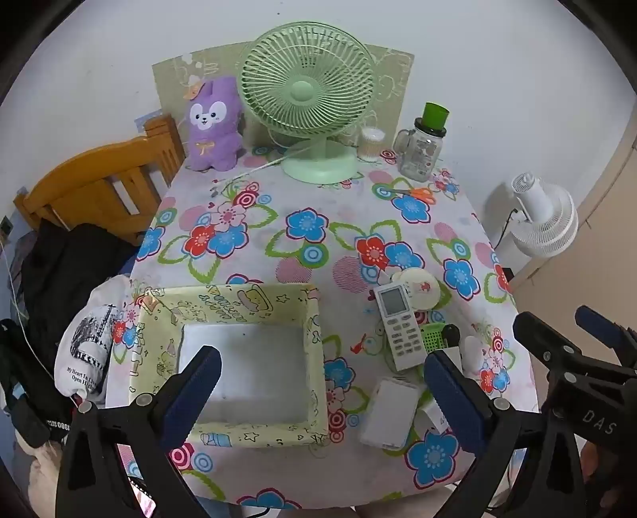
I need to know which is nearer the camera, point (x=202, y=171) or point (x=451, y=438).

point (x=451, y=438)

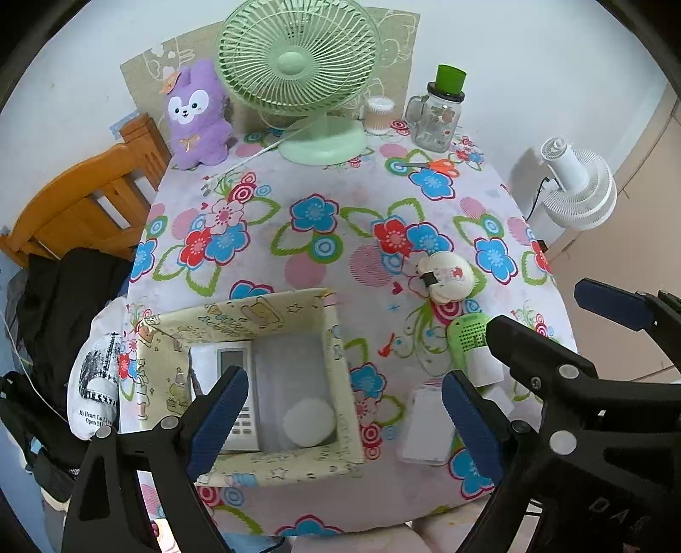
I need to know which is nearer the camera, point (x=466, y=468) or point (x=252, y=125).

point (x=466, y=468)

